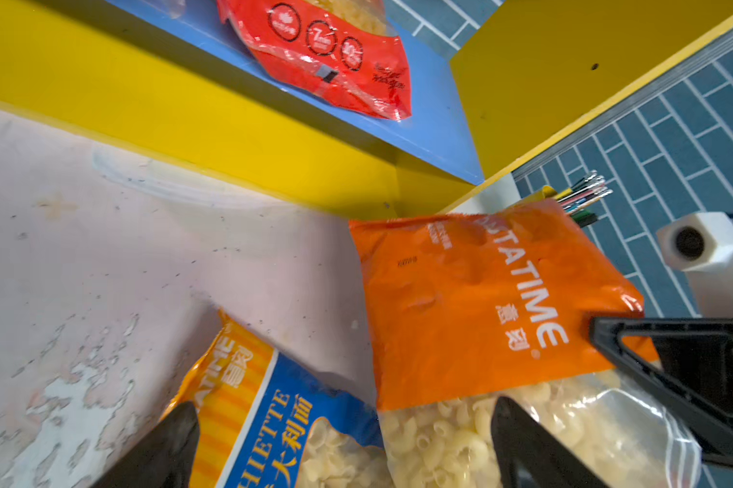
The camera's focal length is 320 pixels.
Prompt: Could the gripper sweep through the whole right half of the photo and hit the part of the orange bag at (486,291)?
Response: yes

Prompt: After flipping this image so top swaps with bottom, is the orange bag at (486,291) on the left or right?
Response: right

